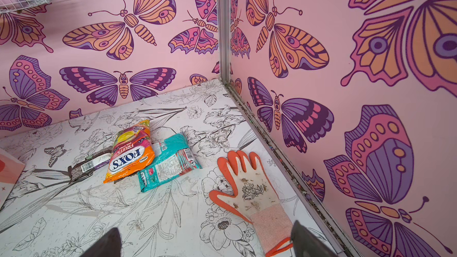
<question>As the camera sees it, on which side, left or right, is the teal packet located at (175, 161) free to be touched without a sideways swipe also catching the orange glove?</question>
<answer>Left.</answer>
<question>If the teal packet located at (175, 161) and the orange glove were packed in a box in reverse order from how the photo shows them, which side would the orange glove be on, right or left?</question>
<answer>Left.</answer>
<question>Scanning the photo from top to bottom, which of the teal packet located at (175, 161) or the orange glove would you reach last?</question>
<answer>The orange glove.</answer>
